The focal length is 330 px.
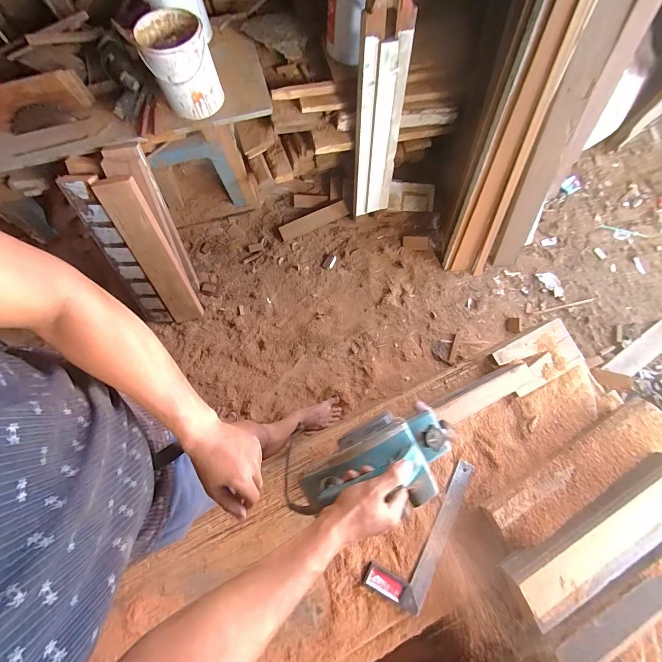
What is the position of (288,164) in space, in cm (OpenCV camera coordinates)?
(-16.9, -65.9, 129.2)

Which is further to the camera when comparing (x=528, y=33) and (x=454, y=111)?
(x=454, y=111)

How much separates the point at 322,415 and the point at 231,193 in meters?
1.02

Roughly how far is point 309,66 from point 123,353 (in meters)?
1.22

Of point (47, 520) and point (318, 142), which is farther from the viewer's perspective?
point (318, 142)

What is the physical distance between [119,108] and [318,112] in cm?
62.5

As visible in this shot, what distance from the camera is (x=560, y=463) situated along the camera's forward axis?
2.261ft

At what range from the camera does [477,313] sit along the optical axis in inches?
56.94

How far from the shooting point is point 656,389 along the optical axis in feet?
4.38

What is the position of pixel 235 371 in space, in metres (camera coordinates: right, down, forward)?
(-0.392, 0.167, 1.347)

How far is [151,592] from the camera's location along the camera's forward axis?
23.85 inches

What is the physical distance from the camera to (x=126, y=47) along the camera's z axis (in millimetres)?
1024

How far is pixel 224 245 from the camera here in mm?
1494

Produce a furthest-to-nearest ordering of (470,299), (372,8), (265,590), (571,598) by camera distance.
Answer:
1. (470,299)
2. (372,8)
3. (571,598)
4. (265,590)

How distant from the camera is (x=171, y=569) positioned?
0.62 meters

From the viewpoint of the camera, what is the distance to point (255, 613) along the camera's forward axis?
33.3 centimetres

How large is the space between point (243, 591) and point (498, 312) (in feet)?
4.67

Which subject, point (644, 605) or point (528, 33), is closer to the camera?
point (644, 605)

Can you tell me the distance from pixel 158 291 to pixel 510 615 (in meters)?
1.33

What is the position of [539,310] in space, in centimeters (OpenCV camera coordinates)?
(92.8, -9.1, 145.4)

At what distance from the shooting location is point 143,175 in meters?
1.02

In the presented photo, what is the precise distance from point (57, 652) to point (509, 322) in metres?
1.57

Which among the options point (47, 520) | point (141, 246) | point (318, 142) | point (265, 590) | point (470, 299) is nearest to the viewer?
point (47, 520)
